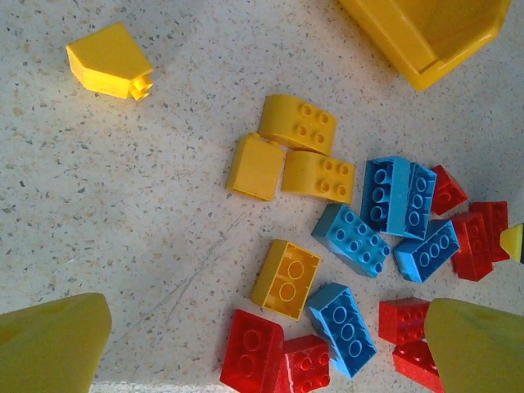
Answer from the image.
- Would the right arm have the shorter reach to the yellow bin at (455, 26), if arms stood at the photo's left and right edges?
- Yes
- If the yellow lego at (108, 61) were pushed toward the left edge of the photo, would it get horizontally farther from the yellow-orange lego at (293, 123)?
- Yes
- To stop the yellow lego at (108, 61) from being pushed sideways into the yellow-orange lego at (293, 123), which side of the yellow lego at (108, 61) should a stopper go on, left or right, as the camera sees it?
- Right
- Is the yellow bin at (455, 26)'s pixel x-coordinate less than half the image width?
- No
